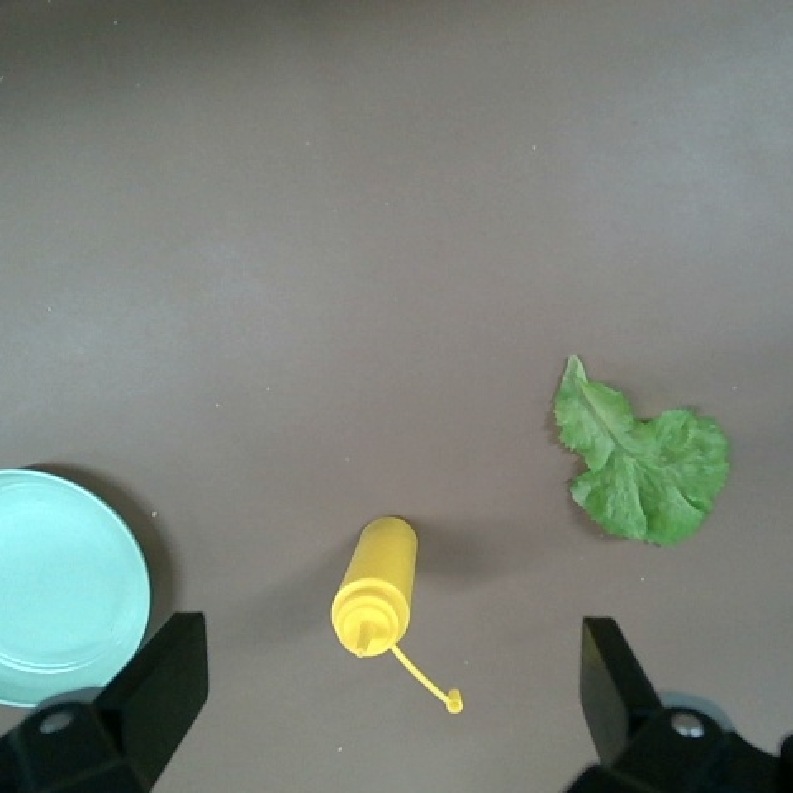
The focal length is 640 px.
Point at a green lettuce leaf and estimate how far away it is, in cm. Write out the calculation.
Pixel: (643, 470)
Opposite edges: (559, 430), (714, 500)
Size in pixels = sqrt((714 - 559)^2 + (500 - 430)^2) = 170 px
True size: about 14.1 cm
Depth = focal length * true size / size in pixels = 640 * 14.1 / 170 = 53.1 cm
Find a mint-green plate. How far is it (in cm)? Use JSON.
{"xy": [25, 579], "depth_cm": 52.2}
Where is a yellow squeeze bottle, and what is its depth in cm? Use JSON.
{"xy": [377, 588], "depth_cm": 38.9}
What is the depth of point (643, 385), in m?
0.51
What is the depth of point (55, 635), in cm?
52.8
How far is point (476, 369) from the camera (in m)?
0.51
